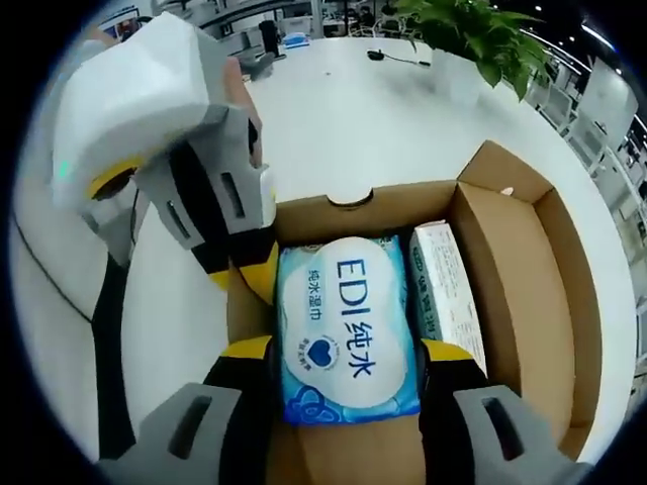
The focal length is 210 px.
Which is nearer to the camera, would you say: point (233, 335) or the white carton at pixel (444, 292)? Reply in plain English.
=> Pretty sure it's point (233, 335).
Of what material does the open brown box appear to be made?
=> The open brown box appears to be made of cardboard.
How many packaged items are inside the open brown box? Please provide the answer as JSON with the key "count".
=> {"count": 2}
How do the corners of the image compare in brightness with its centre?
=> The corners of the image are considerably darker than the centre, with black areas surrounding a rounded view.
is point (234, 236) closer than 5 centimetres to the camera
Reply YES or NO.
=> NO
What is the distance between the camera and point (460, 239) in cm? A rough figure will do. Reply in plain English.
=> Roughly 14 centimetres.
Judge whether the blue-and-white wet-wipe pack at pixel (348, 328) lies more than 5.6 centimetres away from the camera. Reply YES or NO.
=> YES
